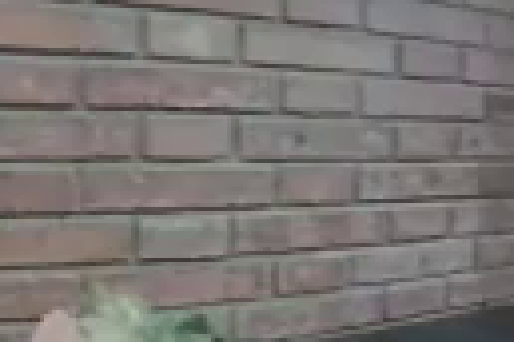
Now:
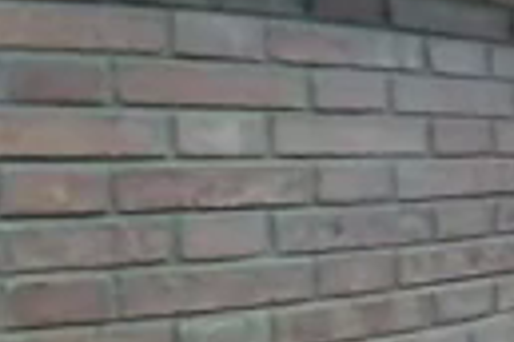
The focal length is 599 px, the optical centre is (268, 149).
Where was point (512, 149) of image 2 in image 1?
[479, 77]
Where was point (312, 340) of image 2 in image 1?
[270, 245]
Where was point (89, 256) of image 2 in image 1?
[54, 148]
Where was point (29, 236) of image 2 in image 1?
out of view
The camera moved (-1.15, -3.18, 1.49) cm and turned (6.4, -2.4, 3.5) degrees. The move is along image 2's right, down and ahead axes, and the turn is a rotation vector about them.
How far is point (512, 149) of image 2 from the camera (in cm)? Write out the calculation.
Same point in image 1: (479, 77)
Lens distortion: too large to triangulate
Depth ≈ 87.8 cm
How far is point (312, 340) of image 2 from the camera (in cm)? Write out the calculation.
Same point in image 1: (270, 245)
Lens distortion: too large to triangulate
Depth ≈ 71.7 cm
